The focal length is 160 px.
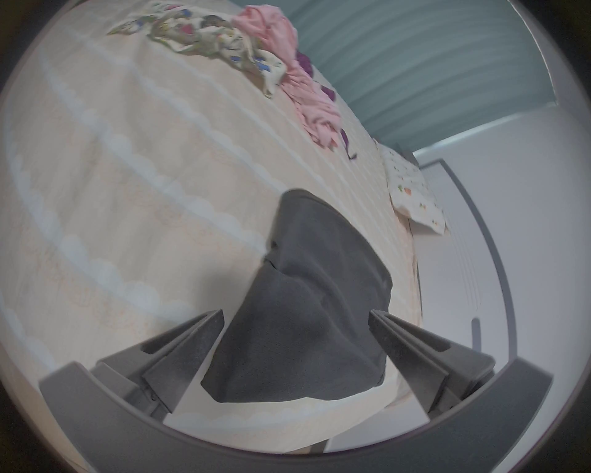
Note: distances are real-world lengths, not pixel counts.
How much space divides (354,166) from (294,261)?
40.7 centimetres

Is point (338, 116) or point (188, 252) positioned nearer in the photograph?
point (188, 252)

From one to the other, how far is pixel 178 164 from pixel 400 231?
815 mm

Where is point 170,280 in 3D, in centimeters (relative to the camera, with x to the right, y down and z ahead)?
(-8.4, 3.0, 8.9)

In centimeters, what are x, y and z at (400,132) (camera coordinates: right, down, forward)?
(98.5, -97.5, 116.1)

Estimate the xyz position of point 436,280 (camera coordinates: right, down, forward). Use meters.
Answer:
(0.689, 0.215, 0.601)

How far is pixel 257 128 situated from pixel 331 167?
0.17 metres

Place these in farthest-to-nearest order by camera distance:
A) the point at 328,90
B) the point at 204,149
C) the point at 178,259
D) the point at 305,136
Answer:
the point at 328,90
the point at 305,136
the point at 204,149
the point at 178,259

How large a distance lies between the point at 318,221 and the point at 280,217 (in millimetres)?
42

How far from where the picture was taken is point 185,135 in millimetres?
117

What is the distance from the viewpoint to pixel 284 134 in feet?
0.73

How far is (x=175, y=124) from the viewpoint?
11.0cm

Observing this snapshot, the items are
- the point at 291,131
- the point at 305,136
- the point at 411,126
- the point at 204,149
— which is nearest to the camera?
the point at 204,149

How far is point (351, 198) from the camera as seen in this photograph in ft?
1.10

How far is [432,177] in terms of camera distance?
897 millimetres

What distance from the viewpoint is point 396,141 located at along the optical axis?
125.1 centimetres

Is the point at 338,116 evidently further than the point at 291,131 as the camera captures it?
Yes

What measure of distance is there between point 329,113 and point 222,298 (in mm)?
354

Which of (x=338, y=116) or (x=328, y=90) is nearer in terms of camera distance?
(x=338, y=116)

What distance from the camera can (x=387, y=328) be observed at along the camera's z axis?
7.0cm

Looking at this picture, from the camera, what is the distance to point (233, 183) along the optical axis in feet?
0.47

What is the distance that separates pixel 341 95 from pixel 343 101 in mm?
457

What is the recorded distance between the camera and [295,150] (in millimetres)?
232
